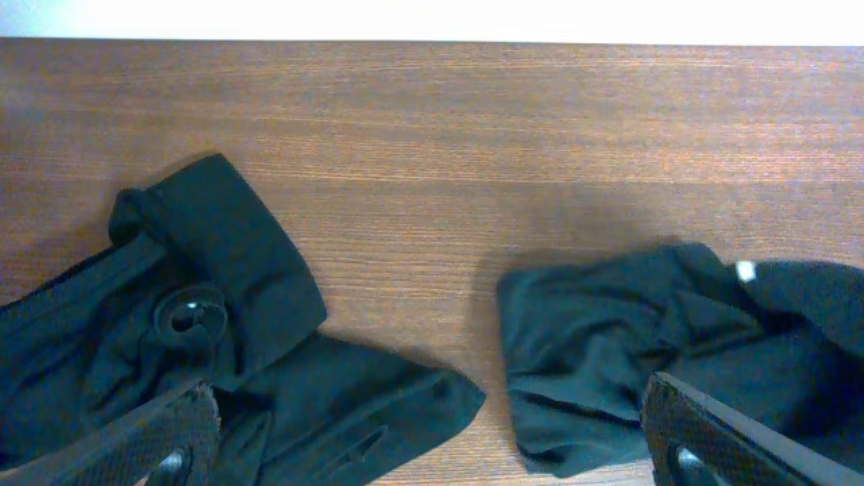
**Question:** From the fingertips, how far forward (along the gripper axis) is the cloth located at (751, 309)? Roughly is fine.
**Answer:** 202 mm

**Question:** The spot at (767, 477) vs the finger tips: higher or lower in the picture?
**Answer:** Lower

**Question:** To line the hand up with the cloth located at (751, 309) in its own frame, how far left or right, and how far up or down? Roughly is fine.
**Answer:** Right by 240 mm and down by 116 mm

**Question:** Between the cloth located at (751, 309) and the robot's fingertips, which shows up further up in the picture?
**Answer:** The cloth located at (751, 309)

